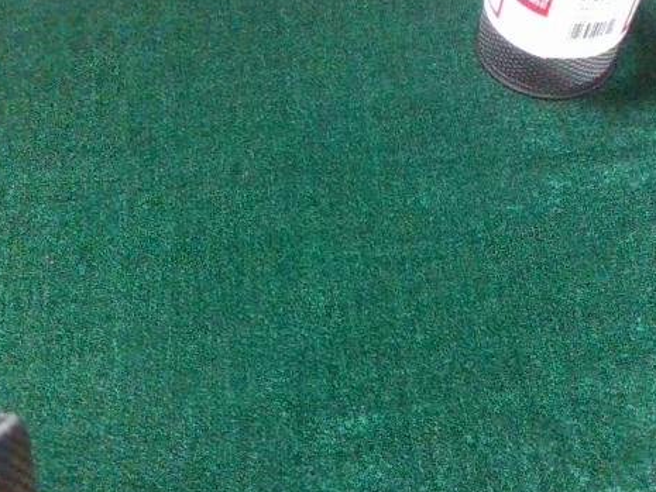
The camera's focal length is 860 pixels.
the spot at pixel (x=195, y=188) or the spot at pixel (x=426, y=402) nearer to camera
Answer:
The spot at pixel (x=426, y=402) sits closer.
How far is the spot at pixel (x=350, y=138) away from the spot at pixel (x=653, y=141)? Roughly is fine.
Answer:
165 mm or so.
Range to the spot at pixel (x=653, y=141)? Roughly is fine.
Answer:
Estimated at 467 mm.
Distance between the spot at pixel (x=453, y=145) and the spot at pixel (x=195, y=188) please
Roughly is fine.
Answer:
Roughly 140 mm in a straight line.
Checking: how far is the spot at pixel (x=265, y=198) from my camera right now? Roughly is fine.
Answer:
The spot at pixel (x=265, y=198) sits about 442 mm away.
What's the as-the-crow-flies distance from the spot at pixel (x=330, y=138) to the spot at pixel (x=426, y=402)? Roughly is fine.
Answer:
157 mm
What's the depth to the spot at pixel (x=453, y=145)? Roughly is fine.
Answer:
It's roughly 462 mm from the lens.
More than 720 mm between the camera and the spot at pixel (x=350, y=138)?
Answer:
no
